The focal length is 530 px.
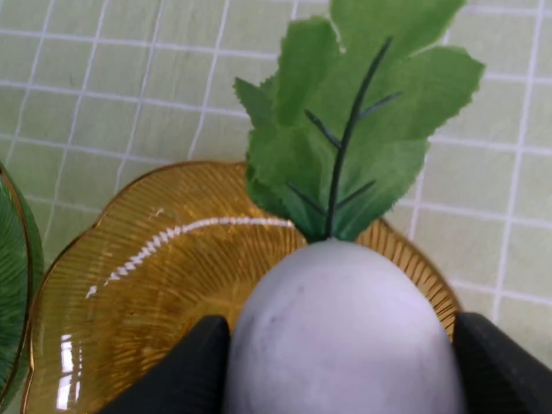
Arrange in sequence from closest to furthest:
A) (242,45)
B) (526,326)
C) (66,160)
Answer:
(526,326) < (242,45) < (66,160)

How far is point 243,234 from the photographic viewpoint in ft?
0.95

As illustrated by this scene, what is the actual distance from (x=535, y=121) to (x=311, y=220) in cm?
18.9

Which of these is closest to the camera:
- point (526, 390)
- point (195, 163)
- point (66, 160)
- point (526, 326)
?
point (526, 390)

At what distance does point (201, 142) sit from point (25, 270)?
14.0 cm

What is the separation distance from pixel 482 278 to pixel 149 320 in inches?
7.51

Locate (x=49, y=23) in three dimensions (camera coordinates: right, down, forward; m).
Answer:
(-0.159, -0.129, 0.394)

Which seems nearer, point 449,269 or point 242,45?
point 449,269

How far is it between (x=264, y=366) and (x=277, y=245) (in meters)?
0.20

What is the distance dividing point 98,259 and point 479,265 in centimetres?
20.8

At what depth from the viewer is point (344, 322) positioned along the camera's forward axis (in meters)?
0.09

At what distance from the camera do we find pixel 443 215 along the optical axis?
0.27m

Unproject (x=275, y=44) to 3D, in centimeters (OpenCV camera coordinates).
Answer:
(0.0, -10.0, 32.8)

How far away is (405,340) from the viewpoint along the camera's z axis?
0.09 m

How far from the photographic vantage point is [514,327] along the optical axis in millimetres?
253

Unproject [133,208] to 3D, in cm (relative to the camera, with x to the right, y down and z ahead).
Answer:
(-7.7, 0.1, 29.8)

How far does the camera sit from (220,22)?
34.4 centimetres

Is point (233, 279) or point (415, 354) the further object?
point (233, 279)

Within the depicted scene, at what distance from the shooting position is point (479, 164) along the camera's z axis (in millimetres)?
272

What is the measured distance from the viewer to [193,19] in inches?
13.86

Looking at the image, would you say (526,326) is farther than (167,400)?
Yes

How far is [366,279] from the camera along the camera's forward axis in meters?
0.10
